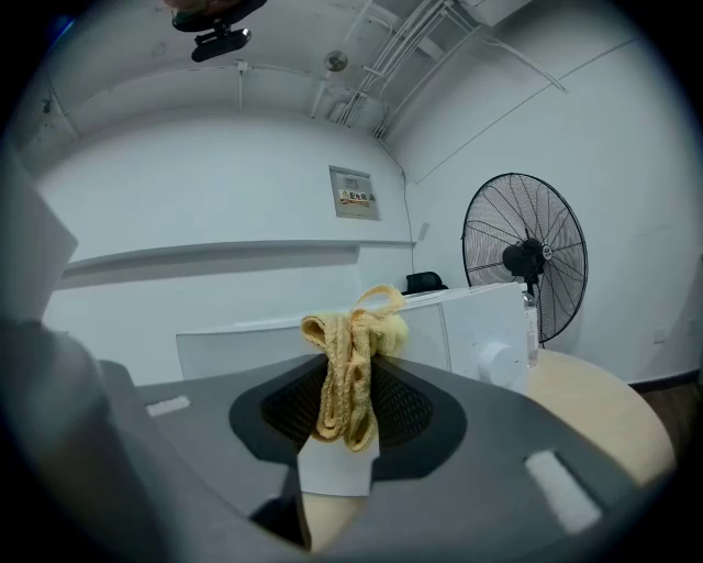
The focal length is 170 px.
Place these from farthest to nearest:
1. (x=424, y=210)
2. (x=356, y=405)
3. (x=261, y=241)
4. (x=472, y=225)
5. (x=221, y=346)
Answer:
1. (x=424, y=210)
2. (x=261, y=241)
3. (x=472, y=225)
4. (x=221, y=346)
5. (x=356, y=405)

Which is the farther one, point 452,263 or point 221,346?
point 452,263

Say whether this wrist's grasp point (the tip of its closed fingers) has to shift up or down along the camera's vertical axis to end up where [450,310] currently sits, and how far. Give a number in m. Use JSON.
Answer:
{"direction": "up", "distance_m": 0.022}

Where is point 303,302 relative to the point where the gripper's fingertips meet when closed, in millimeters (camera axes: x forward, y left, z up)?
(1058, 345, -147)

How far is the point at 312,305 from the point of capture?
1.190m

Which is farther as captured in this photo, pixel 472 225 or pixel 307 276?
pixel 307 276

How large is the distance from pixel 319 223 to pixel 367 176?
851mm

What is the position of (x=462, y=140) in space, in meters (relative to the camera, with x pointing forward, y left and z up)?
(1.061, -0.979, 1.196)

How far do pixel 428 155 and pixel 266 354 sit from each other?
201.6 cm

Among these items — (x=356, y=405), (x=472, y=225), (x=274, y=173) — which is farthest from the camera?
(x=274, y=173)

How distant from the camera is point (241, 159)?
0.996m

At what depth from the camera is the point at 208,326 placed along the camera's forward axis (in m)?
0.855

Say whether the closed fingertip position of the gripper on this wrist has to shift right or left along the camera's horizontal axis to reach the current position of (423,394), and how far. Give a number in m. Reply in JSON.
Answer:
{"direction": "right", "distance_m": 0.037}

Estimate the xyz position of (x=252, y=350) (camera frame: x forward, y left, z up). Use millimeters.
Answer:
(149, 104, -78)

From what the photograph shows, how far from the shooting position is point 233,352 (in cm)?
15.1

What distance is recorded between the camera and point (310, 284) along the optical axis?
121.6cm

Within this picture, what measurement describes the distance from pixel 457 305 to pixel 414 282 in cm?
133.1

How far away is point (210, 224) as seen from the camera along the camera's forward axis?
0.846 metres

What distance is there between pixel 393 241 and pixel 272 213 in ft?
3.384

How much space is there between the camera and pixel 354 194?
1439 mm

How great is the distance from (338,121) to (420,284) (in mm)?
2041

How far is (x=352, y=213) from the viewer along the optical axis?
137.3cm

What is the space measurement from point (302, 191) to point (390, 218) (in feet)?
2.738

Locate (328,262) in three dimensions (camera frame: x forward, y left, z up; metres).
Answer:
(1.315, 0.187, 0.104)

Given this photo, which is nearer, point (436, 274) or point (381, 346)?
point (381, 346)

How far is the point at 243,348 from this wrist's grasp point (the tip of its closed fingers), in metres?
0.120

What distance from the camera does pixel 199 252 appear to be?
2.940 ft
